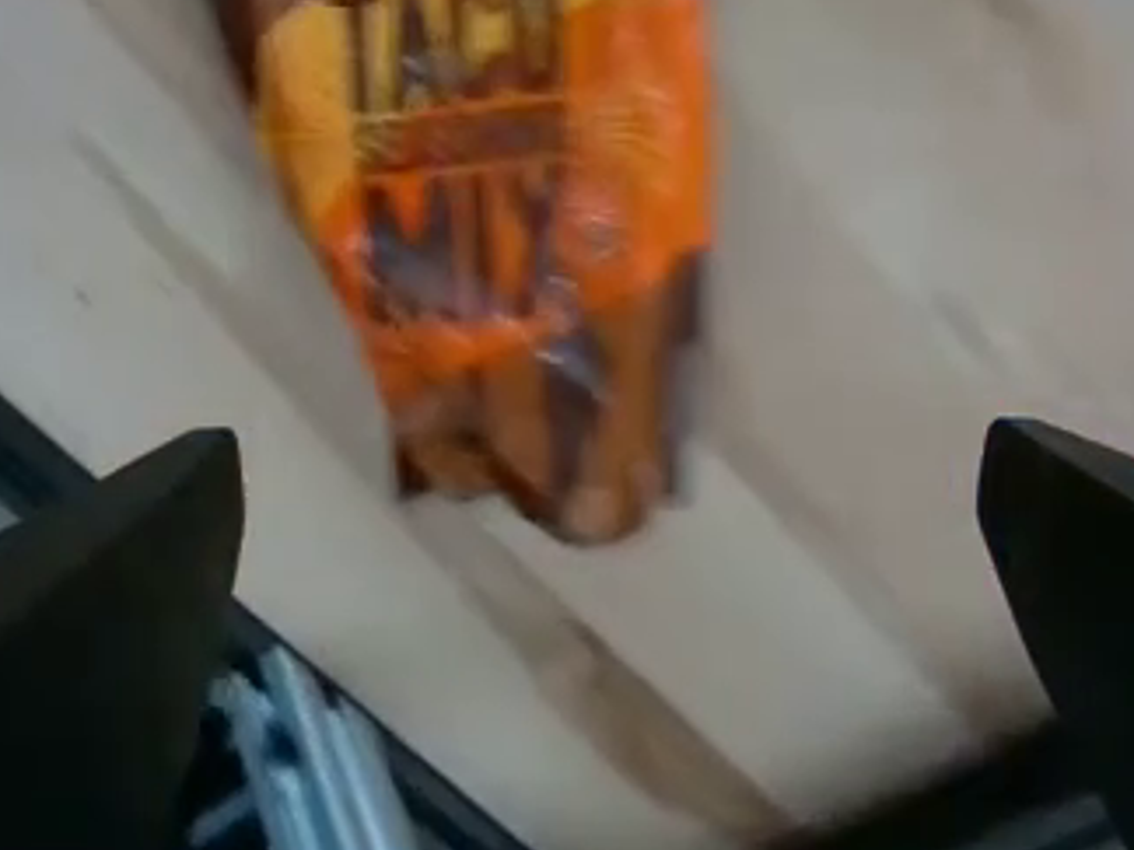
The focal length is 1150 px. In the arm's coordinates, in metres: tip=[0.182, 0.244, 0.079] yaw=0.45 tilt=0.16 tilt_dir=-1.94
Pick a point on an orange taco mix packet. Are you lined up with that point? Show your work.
Orange taco mix packet: pixel (484, 232)
Going straight down, the gripper lands at: (654, 210)
Offset right in the picture: about -0.025 m
Offset up in the picture: about -0.003 m
Picture right, in the arm's axes = (cos(yaw), sin(yaw)) = (cos(0.45), sin(0.45)) = (0.900, 0.435)
Picture up, in the arm's axes = (-sin(yaw), cos(yaw)) = (-0.435, 0.900)
Move = offset right * picture right + offset up * picture up = -0.025 * (0.900, 0.435) + (-0.003) * (-0.435, 0.900) = (-0.021, -0.014) m
Goal = tip + move = (0.182, 0.244) + (-0.021, -0.014) = (0.161, 0.230) m
Length of the move = sqrt((-0.021)^2 + (-0.014)^2) = 0.025 m
Lined up (within 0.02 m)? 0.025 >= 0.02, so no
